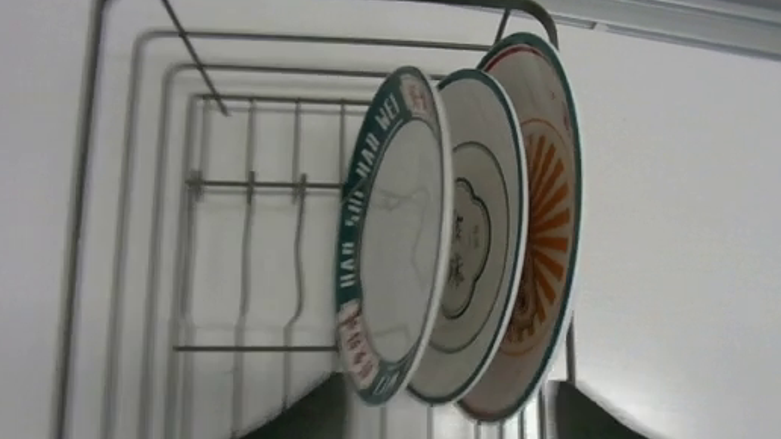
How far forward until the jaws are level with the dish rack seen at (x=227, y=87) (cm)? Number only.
31.6

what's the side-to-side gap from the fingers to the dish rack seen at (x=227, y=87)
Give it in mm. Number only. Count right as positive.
-157

